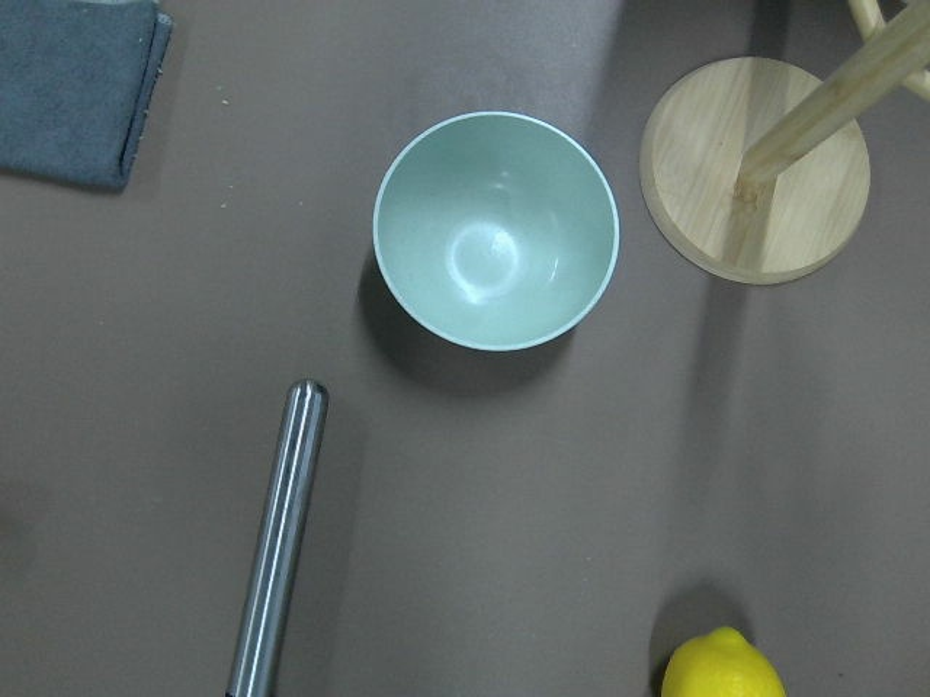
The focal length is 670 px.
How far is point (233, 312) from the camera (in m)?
0.404
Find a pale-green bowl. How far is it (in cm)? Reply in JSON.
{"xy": [499, 221], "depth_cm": 40.9}
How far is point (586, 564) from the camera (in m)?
0.395
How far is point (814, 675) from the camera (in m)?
0.394
